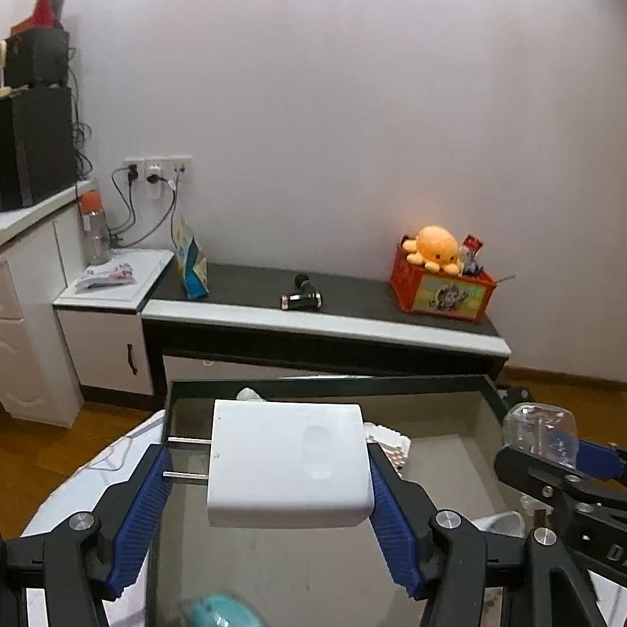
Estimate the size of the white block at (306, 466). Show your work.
Actual size ≈ 4.7 cm
Edges: (210, 463), (369, 468)
Size in pixels = √((369 - 210)² + (468 - 463)²) = 159 px
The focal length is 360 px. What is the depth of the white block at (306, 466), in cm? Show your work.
Distance from the camera = focal length · actual size / size in pixels = 360 · 4.7 / 159 = 10.6 cm
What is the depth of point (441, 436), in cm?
29.4
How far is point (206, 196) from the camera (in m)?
1.108
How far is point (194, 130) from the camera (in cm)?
96.3
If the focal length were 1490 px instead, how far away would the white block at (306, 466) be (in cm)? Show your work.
Distance from the camera = focal length · actual size / size in pixels = 1490 · 4.7 / 159 = 44.0 cm
